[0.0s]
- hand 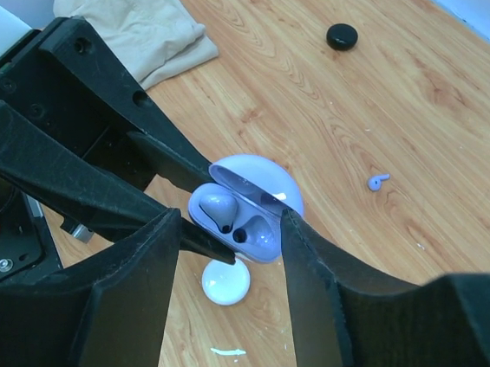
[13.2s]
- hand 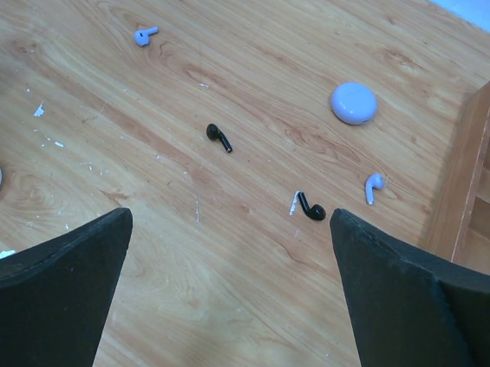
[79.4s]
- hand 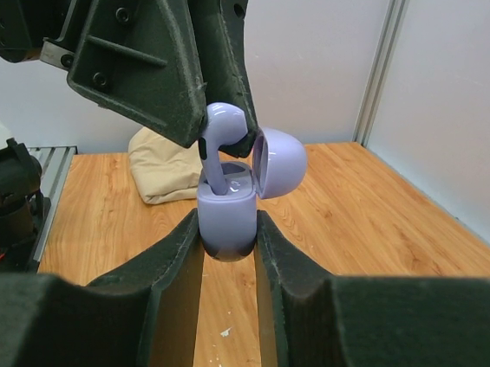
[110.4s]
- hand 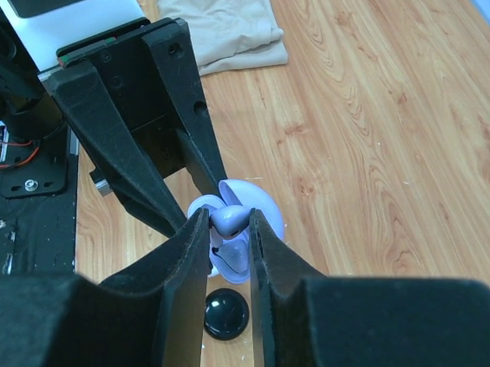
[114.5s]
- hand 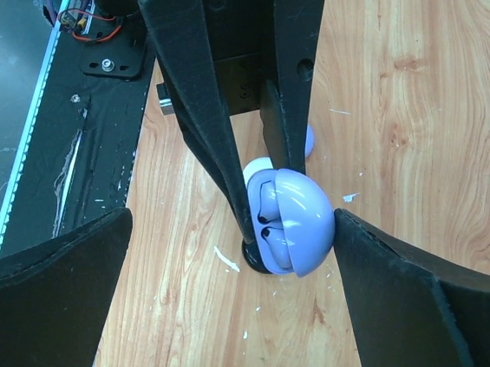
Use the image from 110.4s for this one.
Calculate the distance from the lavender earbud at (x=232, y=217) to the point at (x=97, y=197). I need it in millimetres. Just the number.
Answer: 305
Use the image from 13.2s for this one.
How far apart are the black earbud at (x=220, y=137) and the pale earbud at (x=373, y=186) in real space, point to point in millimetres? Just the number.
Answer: 157
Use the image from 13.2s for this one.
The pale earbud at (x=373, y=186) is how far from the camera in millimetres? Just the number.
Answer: 330
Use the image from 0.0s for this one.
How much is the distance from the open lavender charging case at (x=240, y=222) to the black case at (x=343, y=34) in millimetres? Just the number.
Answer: 471
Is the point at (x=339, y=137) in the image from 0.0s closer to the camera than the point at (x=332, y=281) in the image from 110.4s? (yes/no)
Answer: no
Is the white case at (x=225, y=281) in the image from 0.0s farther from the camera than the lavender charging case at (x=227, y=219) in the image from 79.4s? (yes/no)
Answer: yes
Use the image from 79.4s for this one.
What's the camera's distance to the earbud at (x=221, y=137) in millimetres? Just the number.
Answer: 111
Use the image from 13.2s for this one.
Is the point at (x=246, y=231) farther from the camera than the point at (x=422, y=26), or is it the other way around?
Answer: point at (x=422, y=26)
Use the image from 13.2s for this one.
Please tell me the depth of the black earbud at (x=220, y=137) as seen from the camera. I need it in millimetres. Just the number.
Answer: 326
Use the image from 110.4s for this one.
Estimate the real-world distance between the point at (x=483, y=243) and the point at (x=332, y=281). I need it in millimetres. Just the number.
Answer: 476
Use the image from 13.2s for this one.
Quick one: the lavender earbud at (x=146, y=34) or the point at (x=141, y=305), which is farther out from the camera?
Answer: lavender earbud at (x=146, y=34)
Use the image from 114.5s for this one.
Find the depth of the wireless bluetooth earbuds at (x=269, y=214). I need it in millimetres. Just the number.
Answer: 149
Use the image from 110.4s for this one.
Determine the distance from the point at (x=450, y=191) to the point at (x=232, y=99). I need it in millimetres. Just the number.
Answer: 319
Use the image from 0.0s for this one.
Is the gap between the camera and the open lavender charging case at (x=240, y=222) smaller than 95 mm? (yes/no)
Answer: no
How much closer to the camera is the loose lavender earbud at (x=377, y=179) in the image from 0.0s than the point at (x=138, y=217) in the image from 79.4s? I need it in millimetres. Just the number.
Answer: 156
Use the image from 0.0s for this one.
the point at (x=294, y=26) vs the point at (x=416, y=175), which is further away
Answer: point at (x=294, y=26)
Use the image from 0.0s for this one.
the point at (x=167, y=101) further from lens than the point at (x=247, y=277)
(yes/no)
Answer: yes
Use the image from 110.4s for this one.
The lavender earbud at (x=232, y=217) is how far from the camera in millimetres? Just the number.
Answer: 141
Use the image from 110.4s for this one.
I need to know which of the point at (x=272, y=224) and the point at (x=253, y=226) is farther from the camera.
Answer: point at (x=272, y=224)
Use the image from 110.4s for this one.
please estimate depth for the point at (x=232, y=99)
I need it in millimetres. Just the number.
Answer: 478
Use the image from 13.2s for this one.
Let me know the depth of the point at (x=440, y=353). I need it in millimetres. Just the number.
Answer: 70
